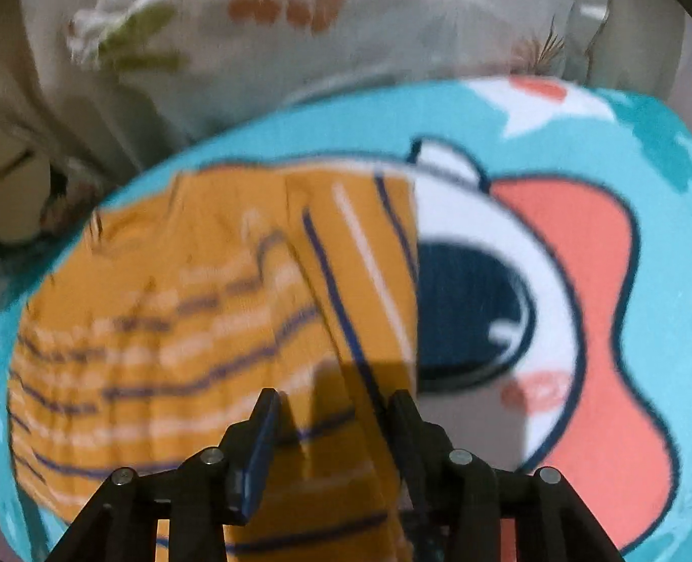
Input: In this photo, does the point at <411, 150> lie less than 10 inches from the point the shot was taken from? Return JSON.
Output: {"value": true}
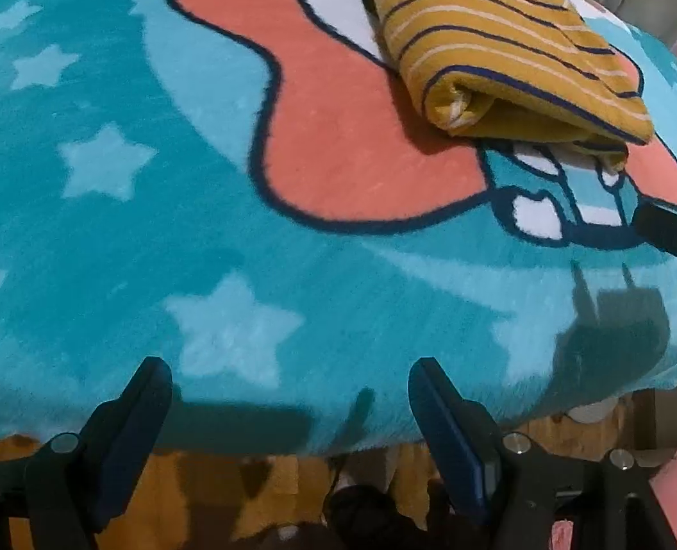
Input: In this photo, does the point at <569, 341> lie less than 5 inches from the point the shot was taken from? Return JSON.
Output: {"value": false}
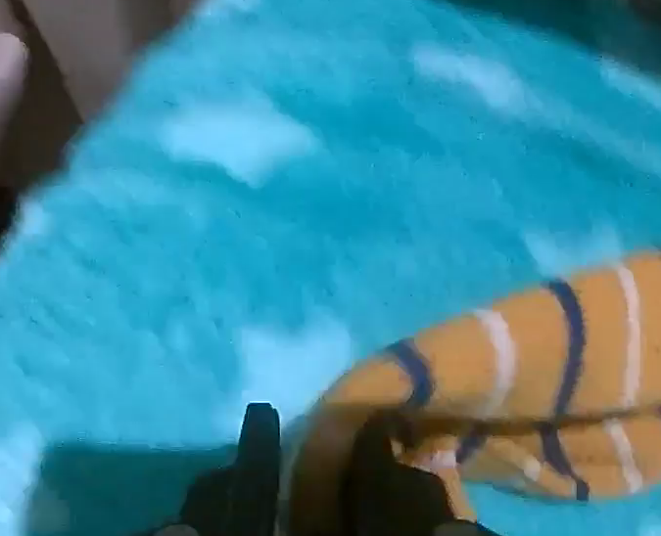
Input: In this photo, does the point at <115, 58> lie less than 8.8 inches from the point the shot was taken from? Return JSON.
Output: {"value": false}
